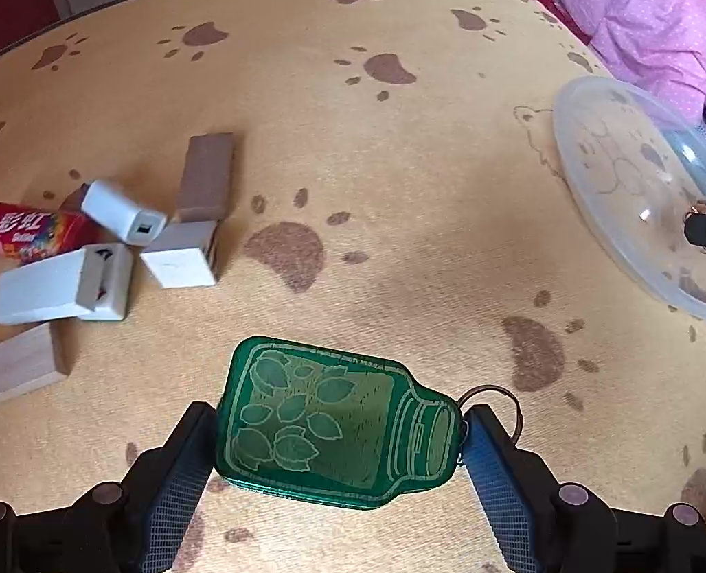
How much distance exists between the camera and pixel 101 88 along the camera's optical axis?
27.6 centimetres

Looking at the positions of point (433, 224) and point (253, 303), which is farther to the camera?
point (433, 224)

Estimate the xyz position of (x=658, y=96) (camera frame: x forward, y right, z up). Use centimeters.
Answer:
(84.0, 83.3, 52.0)

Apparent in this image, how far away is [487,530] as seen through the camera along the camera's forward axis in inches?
6.99

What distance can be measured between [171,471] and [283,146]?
22.3cm

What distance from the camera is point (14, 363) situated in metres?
0.173

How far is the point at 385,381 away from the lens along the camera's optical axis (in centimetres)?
10.8

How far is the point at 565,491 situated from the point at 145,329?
203 mm

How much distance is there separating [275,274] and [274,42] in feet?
0.706

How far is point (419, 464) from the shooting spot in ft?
0.331

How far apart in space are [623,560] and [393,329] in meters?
0.167

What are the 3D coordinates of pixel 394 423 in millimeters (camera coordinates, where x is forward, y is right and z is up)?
(104, 11, -35)

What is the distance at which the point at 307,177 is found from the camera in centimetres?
25.0

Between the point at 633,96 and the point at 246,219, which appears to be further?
the point at 633,96

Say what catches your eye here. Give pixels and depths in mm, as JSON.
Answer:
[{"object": "red candy tube", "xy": [29, 234], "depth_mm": 190}, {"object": "flat green bottle-shaped keychain", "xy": [338, 426], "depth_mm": 102}, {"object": "white charger plug", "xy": [125, 218], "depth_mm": 197}, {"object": "paw-print tablecloth", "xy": [406, 217], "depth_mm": 245}]

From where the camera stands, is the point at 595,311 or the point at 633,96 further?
the point at 633,96

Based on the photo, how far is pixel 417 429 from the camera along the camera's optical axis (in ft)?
0.342

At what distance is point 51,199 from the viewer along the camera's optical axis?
0.231m
